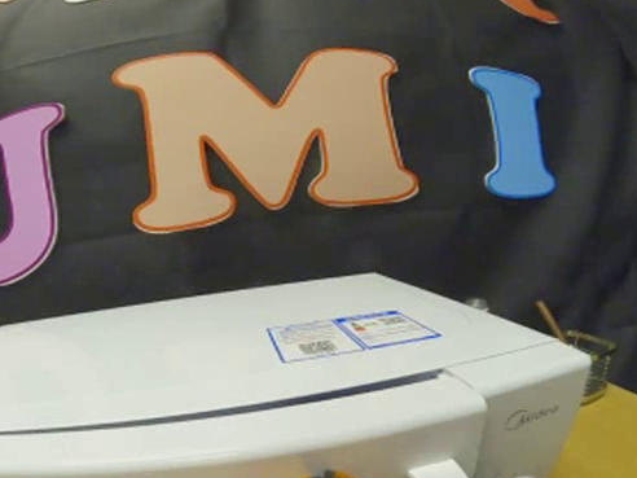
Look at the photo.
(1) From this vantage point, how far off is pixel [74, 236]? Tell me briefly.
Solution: The estimated depth of pixel [74, 236] from the camera is 17.7 in.
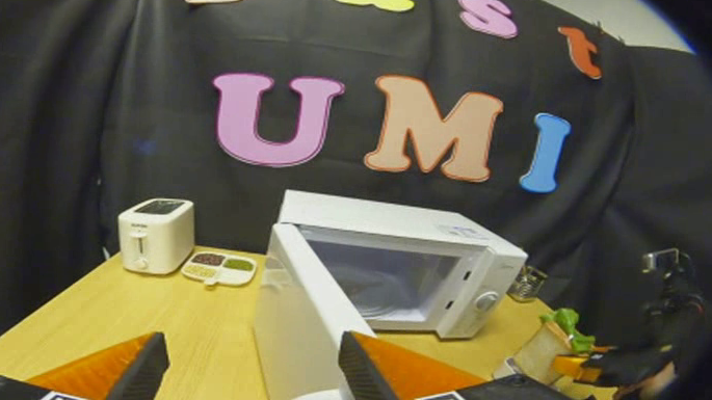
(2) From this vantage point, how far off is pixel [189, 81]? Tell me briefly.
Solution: The estimated depth of pixel [189, 81] from the camera is 27.0 in.
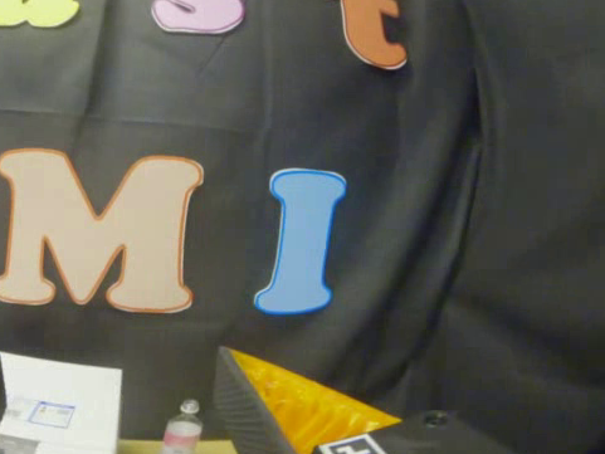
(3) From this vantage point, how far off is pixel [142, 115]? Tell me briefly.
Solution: The estimated depth of pixel [142, 115] from the camera is 26.3 in.
